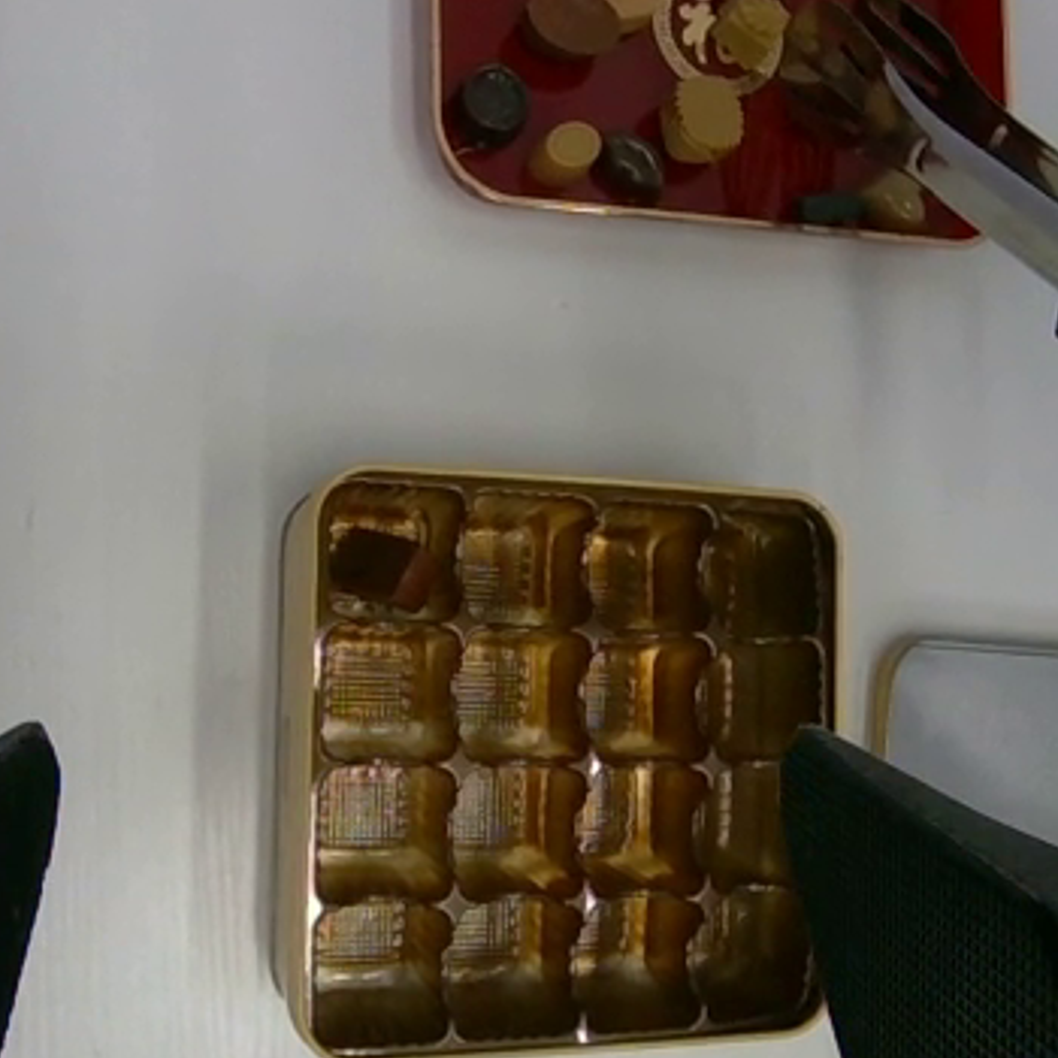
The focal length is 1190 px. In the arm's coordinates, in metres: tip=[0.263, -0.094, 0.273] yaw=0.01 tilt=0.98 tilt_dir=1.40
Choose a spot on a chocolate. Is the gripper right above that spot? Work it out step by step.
Chocolate: pixel (491, 101)
Going straight down, the gripper lands at: (225, 729)
Offset right in the picture ≈ 0.086 m
Offset up in the picture ≈ 0.218 m
Picture right, in the arm's axes = (cos(yaw), sin(yaw)) = (cos(0.01), sin(0.01)) = (1.000, 0.010)
Picture up, in the arm's axes = (-sin(yaw), cos(yaw)) = (-0.010, 1.000)
Move = offset right × picture right + offset up × picture up = 0.086 × (1.000, 0.010) + 0.218 × (-0.010, 1.000) = (0.084, 0.219) m
New position = tip + move = (0.263, -0.094) + (0.084, 0.219) = (0.347, 0.125) m
Distance to move = √(0.084² + 0.219²) = 0.235 m
Lined up (within 0.02 m)? 0.235 ≥ 0.02, so no
